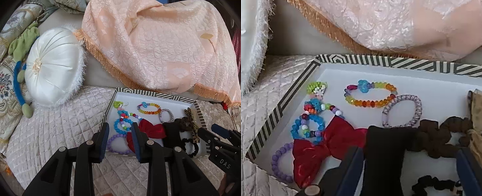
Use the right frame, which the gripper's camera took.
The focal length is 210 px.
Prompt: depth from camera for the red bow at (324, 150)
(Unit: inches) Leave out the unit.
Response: 9.6

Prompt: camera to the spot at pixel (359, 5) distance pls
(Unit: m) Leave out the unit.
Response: 0.311

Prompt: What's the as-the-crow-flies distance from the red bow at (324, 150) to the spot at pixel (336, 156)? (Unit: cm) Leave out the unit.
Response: 1.8

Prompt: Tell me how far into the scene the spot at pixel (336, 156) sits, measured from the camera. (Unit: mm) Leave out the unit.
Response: 237

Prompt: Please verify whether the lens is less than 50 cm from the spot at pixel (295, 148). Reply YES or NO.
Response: YES

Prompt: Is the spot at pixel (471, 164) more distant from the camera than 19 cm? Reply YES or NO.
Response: NO

